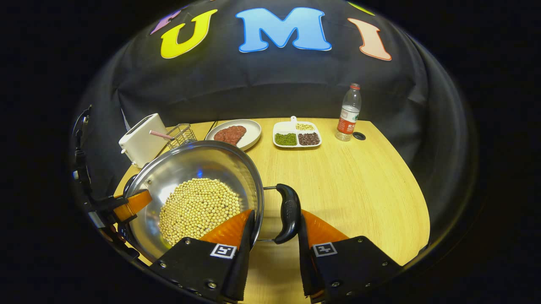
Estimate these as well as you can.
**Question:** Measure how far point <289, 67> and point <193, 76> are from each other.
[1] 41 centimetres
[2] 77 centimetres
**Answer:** [1]

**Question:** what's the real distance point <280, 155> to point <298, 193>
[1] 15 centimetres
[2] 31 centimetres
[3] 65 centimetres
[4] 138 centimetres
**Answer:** [1]

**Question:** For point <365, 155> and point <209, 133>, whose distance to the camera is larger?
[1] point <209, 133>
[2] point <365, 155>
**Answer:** [1]

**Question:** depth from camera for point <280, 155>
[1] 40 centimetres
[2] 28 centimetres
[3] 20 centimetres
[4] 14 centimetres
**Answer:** [1]

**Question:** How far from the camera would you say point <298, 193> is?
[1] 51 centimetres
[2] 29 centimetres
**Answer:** [2]

